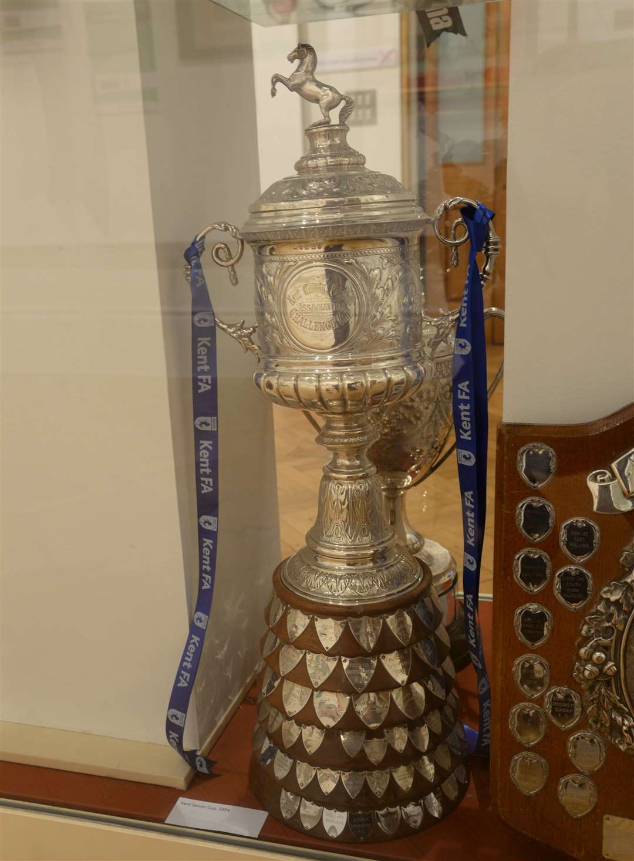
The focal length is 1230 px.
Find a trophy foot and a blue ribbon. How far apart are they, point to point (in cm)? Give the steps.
Trophy foot: pixel (358, 716), depth ≈ 112.2 cm
Blue ribbon: pixel (474, 455), depth ≈ 112.8 cm
Gap in the image plane ≈ 26.0 cm
Depth gap = 112.8 − 112.2 = 0.6 cm
Straight-line distance = √(gap in the image plane² + depth gap²) = √(26.0² + 0.6²) = 26.0 cm
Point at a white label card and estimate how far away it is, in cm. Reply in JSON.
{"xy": [216, 817], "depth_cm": 119.3}
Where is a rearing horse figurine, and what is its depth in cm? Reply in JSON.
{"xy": [313, 86], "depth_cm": 111.6}
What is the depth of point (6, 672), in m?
1.334
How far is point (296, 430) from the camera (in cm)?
145.4
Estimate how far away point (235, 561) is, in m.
1.346
